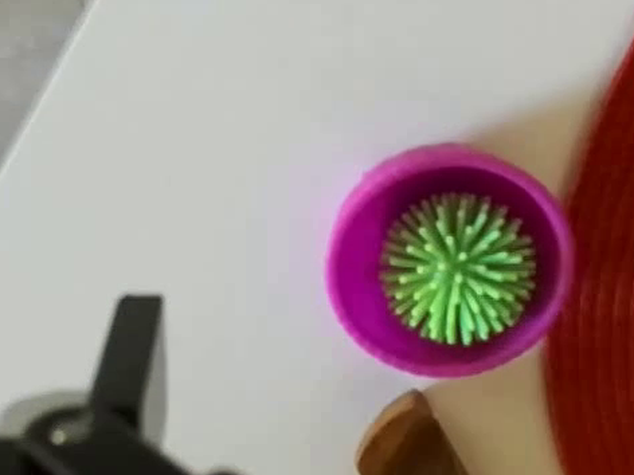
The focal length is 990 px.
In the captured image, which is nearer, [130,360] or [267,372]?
[130,360]

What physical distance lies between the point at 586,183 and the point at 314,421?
103 millimetres

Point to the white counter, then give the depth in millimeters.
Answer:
(219, 58), 252 millimeters

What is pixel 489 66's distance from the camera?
25.2cm

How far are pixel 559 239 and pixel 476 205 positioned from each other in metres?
0.021

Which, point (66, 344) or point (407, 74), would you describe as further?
point (66, 344)

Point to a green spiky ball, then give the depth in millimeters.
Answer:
[460,267], 240 millimeters

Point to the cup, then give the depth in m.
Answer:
[367,314], 0.248 m

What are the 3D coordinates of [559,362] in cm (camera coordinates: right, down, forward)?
(6.8, 3.5, 28.4)

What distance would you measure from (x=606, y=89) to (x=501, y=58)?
0.028 metres

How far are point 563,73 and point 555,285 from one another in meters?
0.055

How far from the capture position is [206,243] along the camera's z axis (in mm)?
271

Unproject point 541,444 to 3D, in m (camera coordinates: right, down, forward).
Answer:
(0.066, 0.061, 0.298)

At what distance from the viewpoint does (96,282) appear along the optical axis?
27.6cm

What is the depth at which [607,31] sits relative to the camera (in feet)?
0.817

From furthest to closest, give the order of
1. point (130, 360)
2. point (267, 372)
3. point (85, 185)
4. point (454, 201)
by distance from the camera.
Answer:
point (267, 372) → point (85, 185) → point (454, 201) → point (130, 360)

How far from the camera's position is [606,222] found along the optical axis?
0.267 meters

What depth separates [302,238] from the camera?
0.270 metres

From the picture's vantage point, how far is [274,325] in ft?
0.920

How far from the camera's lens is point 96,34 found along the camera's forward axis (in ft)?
0.821
